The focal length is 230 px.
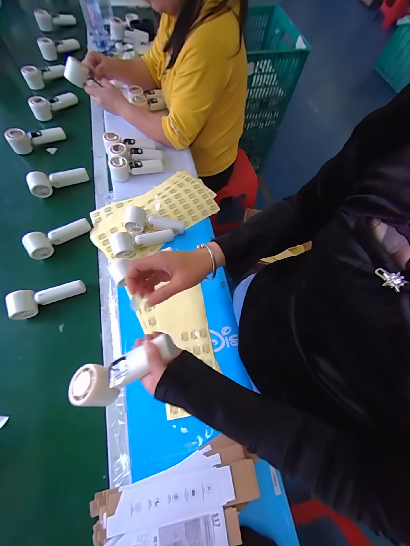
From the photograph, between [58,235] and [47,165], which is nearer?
[58,235]

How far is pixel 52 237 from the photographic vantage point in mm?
624

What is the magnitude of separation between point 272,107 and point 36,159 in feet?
4.403

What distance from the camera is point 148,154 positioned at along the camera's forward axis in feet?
2.530

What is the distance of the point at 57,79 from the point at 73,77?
341mm

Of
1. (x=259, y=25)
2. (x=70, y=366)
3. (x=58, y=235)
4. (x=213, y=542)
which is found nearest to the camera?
(x=213, y=542)

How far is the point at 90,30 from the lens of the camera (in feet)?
3.591

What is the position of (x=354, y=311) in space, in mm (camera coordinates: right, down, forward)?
(134, 34, 203)

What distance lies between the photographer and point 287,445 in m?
0.270

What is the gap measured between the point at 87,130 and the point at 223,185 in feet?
2.046

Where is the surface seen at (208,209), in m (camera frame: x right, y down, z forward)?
(0.011, -0.202, 0.726)

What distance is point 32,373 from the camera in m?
0.517

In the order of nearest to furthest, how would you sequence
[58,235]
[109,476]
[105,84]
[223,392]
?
[223,392]
[109,476]
[58,235]
[105,84]

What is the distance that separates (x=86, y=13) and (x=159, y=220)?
3.889 ft

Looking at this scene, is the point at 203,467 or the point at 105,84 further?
the point at 105,84

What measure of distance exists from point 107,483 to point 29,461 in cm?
16.9

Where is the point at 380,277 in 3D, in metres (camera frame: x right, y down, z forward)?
(0.137, 0.004, 0.179)

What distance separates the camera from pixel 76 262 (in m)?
0.622

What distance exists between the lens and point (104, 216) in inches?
27.00

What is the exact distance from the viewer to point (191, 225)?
70.3 centimetres

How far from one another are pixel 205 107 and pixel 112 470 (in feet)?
3.195

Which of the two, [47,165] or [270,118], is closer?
[47,165]

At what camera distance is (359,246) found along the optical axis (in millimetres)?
200
